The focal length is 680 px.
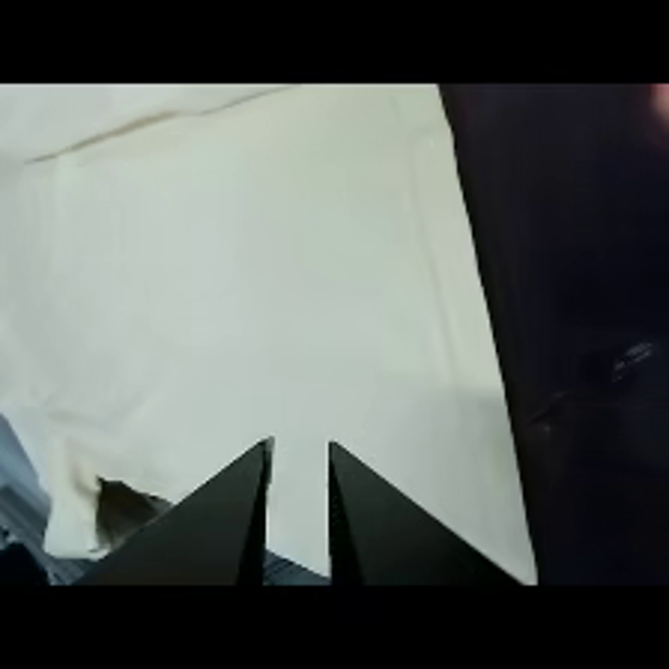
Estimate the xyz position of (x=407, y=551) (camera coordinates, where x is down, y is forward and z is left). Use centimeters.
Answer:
(3.4, 13.1, -2.3)

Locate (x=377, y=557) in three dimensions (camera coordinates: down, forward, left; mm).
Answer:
(36, 134, -17)

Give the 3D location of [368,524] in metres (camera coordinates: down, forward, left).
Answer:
(0.032, 0.145, -0.017)

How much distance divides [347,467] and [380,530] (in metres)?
0.038

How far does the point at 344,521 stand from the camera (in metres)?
0.166

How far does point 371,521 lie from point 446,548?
0.71 inches

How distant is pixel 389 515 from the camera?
147mm

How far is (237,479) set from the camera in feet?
0.547

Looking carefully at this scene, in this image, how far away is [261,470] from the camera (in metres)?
0.173

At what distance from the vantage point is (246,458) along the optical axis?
183 millimetres

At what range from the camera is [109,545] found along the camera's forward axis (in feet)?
1.997

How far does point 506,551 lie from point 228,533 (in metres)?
0.154

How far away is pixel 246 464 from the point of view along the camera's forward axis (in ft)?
0.582

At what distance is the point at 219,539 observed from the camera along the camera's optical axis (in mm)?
135

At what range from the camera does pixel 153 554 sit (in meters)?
0.128
